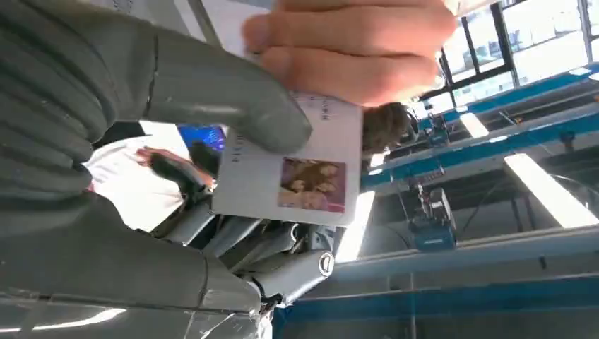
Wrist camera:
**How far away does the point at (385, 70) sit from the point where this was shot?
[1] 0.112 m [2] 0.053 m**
[1] 0.112 m

